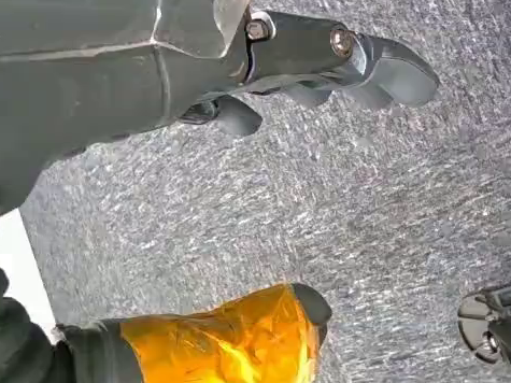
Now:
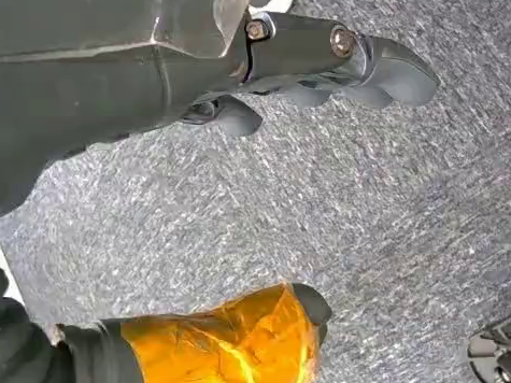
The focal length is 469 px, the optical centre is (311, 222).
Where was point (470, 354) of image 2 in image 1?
[460, 314]
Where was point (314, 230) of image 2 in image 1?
[325, 162]
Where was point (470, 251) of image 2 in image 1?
[484, 212]
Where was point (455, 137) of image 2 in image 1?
[496, 90]
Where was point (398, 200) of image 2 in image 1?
[420, 147]
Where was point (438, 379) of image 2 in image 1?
[422, 331]
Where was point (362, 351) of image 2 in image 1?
[350, 291]
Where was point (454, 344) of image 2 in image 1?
[446, 301]
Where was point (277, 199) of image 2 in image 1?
[291, 122]
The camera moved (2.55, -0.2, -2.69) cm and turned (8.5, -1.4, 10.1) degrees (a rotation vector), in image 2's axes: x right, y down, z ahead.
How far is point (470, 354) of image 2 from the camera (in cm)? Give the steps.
In image 1: (460, 314)
Lens distortion: small
With the camera's turn undone = (460, 314) rotated by (-8.5, 1.4, -10.1) degrees = (499, 359)
Shift in x = 499 − 470 = 29 px
Pixels from centre = 499 − 311 = 188 px
Depth = (focal length × move right − pixels from centre × move ahead) / shift = (469 × 2.55 − 188 × (-2.69)) / 29 = (1195.95 − (-505.72)) / 29 = 1701.67 / 29 = 58.7 cm
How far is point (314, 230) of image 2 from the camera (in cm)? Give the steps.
In image 1: (325, 162)
Lens distortion: small
With the camera's turn undone = (325, 162) rotated by (-8.5, 1.4, -10.1) degrees = (332, 229)
Shift in x = 332 − 314 = 18 px
Pixels from centre = 332 − 311 = 21 px
Depth = (focal length × move right − pixels from centre × move ahead) / shift = (469 × 2.55 − 21 × (-2.69)) / 18 = (1195.95 − (-56.49)) / 18 = 1252.44 / 18 = 69.6 cm
